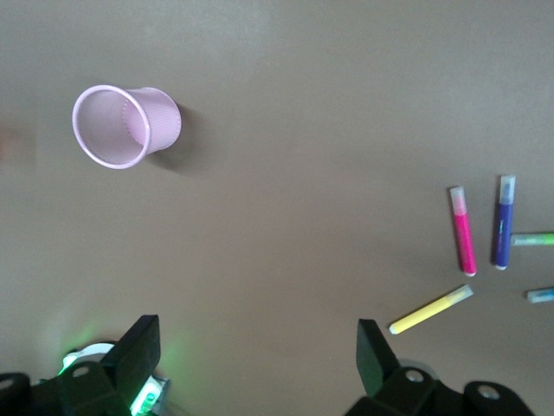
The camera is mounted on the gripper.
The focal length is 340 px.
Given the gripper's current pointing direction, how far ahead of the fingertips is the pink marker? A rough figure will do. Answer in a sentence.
For the fingertips to be even with the pink marker, the arm must advance 29 cm.

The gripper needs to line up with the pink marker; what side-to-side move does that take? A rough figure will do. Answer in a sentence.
The lateral shift required before the jaws line up with the pink marker is 26 cm right.

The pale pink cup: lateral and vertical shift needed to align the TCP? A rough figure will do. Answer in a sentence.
To aim the arm at the pale pink cup, jog it 20 cm left and 15 cm up.

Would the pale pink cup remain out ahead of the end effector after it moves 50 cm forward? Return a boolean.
False

